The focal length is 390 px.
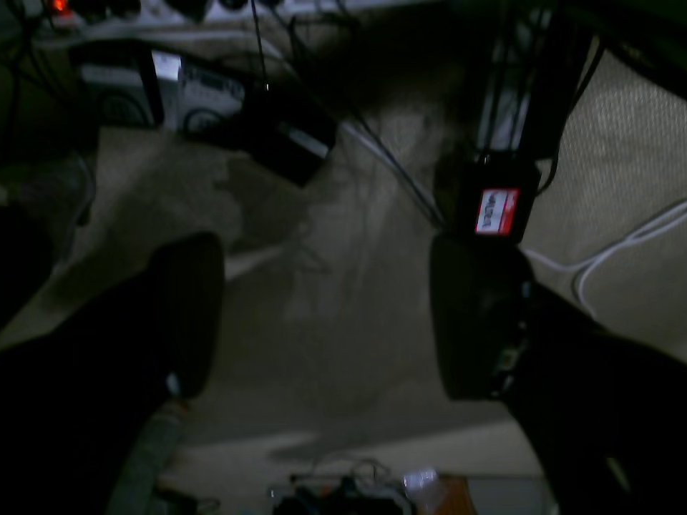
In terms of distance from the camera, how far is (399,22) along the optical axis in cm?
45.3

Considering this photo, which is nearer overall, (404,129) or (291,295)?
(404,129)

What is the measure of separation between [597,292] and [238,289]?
664mm

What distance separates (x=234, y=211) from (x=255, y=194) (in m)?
0.053

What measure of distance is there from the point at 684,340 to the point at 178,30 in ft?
3.402

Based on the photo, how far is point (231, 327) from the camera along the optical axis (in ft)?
2.620

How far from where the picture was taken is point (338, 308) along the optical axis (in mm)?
746

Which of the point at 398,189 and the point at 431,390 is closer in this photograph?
the point at 398,189

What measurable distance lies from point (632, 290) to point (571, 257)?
149mm

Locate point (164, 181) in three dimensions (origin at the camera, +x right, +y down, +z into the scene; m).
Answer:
(-0.280, -0.119, 0.602)

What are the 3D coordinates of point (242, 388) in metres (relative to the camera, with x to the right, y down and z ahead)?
(-0.245, 0.317, 0.933)

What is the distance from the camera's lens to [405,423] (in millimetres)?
984

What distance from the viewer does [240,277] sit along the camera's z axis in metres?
0.712

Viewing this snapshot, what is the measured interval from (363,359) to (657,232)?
567 mm

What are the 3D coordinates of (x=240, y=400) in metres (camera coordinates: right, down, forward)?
(-0.260, 0.359, 0.965)

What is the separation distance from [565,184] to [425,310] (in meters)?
0.314

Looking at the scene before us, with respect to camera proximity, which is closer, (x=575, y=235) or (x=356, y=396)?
(x=575, y=235)

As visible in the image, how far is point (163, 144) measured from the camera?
1.870 feet

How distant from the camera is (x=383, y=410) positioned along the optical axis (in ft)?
3.139

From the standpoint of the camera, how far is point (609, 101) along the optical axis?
521 mm

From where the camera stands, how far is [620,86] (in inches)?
20.10
